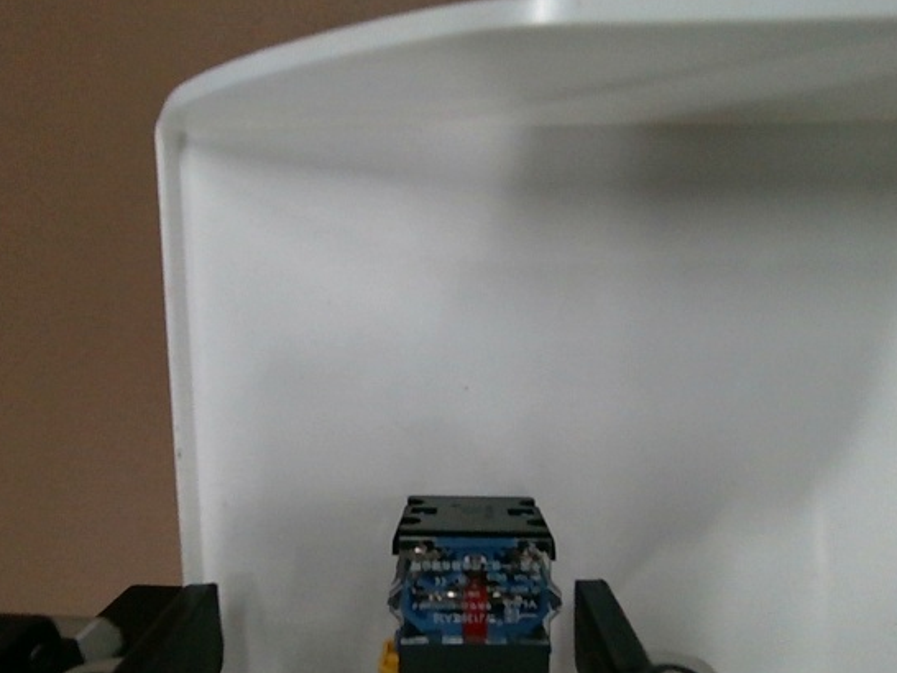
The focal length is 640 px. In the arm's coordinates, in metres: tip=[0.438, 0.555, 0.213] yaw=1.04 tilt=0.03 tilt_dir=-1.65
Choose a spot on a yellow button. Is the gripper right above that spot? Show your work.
Yellow button: at (390, 665)
Where the gripper would land: (397, 596)
Offset right in the image ≈ -0.001 m
Offset up in the image ≈ -0.012 m
Image right, in the arm's axes = (cos(yaw), sin(yaw)) = (cos(1.04), sin(1.04)) = (0.506, 0.862)
Image up, in the arm's axes = (-sin(yaw), cos(yaw)) = (-0.862, 0.506)
Move = offset right × image right + offset up × image up = -0.001 × (0.506, 0.862) + (-0.012) × (-0.862, 0.506) = (0.010, -0.007) m
New position = tip + move = (0.438, 0.555) + (0.010, -0.007) = (0.448, 0.548) m
Length of the move = √(0.010² + (-0.007)²) = 0.012 m
Lined up (within 0.02 m)? 0.012 < 0.02, so yes
